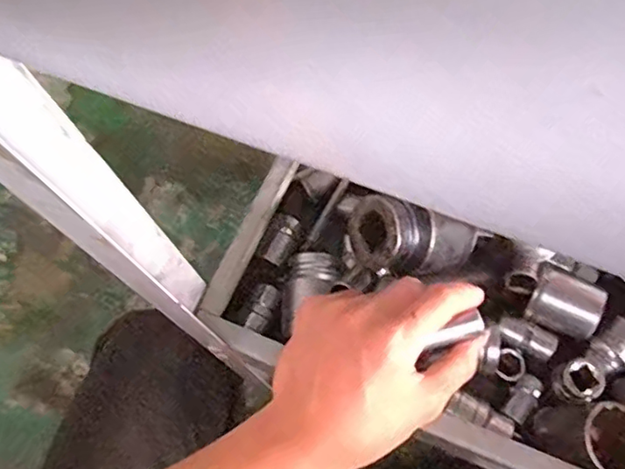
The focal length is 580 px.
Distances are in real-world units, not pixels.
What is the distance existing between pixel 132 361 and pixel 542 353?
1.288ft

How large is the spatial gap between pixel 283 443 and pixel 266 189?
161 millimetres

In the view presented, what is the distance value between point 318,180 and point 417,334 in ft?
0.538

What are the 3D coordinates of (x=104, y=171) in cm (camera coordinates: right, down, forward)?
(-7.8, -2.4, 21.8)

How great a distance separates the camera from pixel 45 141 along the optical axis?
18.9cm

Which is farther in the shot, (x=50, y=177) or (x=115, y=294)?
(x=115, y=294)

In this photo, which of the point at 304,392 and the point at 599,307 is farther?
the point at 599,307

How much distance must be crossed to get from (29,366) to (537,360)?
0.708m

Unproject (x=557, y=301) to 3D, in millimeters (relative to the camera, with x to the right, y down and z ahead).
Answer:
(156, 43, 371)

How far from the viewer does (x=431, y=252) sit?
344 millimetres

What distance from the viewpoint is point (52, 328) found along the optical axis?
83.2 cm

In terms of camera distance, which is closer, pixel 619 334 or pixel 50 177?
pixel 50 177

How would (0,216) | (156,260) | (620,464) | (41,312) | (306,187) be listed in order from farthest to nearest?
(0,216) → (41,312) → (306,187) → (620,464) → (156,260)

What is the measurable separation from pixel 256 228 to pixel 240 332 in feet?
0.215

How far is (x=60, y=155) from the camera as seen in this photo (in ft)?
0.646

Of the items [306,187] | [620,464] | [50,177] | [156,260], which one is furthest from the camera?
[306,187]

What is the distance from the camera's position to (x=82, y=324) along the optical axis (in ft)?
2.765

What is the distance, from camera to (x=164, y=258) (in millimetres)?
293

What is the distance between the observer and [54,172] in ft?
0.653

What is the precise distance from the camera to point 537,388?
1.211 feet

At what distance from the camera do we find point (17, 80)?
16.6cm

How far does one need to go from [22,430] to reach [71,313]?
174 millimetres

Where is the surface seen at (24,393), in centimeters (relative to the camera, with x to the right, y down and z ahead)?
(-40.5, 22.3, 81.8)
